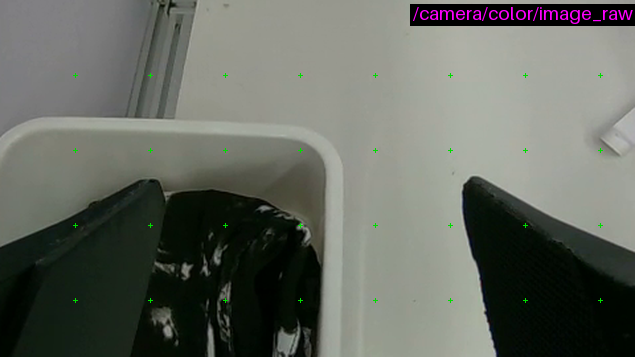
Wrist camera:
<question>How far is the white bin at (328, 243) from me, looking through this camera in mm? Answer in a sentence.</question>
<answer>The white bin at (328, 243) lies at roughly 353 mm from the camera.</answer>
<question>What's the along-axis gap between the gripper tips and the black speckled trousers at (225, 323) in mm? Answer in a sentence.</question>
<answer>Along the gripper's pointing direction, the black speckled trousers at (225, 323) lies ahead of the fingertips by 44 mm.</answer>
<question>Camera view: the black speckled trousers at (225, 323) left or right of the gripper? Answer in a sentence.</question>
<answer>With respect to the fingers, the black speckled trousers at (225, 323) is located on the left.</answer>
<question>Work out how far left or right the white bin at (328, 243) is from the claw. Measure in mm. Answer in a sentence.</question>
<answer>The arm's lateral step to align the jaws with the white bin at (328, 243) is 15 mm right.</answer>
